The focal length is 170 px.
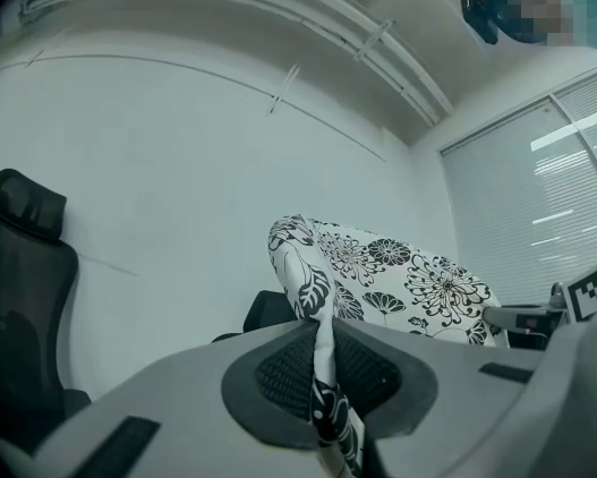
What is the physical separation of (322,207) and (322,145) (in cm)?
37.5

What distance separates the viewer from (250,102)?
0.727 meters

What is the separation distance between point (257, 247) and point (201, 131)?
1.773 feet

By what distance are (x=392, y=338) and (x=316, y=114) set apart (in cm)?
113.4

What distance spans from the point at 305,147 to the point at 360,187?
0.365m

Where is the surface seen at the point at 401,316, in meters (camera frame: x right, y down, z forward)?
(0.131, 0.103, 0.188)

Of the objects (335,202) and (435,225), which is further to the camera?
(435,225)

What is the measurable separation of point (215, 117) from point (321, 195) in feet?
1.970

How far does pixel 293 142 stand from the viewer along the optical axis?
0.774m

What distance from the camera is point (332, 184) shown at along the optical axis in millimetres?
808

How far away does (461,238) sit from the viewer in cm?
84.5

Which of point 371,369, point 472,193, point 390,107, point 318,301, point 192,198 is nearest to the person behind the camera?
point 371,369

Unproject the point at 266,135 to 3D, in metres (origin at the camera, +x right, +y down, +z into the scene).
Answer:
(-0.156, -0.477, 0.723)

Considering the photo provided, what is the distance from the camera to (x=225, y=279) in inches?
20.97

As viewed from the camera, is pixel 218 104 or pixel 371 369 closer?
pixel 371 369

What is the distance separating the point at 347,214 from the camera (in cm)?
79.8

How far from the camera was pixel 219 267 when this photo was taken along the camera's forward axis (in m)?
0.534

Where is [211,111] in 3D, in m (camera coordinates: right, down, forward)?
(-0.409, -0.568, 0.637)

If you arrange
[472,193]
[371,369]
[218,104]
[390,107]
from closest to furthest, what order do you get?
[371,369] → [218,104] → [472,193] → [390,107]

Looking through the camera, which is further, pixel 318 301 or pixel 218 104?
pixel 218 104

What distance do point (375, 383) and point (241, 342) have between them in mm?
66

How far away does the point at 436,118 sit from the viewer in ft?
3.224

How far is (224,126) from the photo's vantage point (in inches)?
25.60
